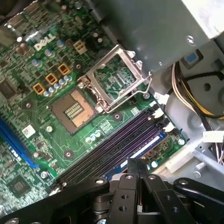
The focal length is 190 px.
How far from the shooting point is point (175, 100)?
23.1 cm

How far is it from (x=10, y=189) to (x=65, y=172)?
7.2 centimetres

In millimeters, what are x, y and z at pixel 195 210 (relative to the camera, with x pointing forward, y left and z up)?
(97, -46, -54)

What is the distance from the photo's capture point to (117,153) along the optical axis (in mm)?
220

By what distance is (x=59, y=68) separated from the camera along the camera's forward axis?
215mm

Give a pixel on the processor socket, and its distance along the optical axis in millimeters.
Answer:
(74, 109), 224 millimeters

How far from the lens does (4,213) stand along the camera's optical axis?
232 millimetres

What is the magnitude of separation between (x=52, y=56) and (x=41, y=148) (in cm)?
11.1

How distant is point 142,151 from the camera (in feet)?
0.69

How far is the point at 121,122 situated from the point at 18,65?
0.14 m

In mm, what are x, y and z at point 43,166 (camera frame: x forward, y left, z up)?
(229, 83, -67)

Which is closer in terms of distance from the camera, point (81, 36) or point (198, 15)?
point (198, 15)

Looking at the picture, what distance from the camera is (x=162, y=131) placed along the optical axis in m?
0.21

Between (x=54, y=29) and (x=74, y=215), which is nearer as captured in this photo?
(x=74, y=215)

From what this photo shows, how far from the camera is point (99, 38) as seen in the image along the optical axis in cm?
20.8

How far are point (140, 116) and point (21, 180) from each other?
0.17m

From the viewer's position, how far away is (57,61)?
222 mm
